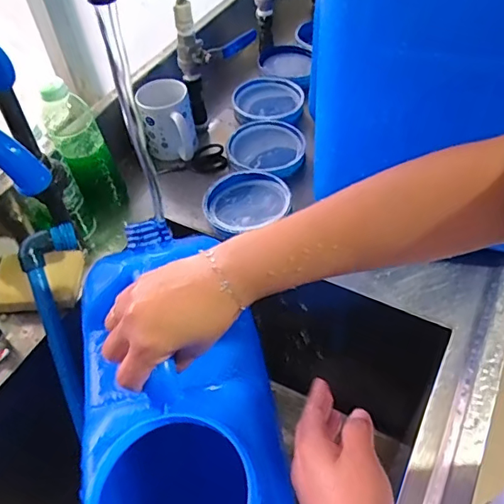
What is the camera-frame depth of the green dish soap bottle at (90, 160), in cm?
67.4
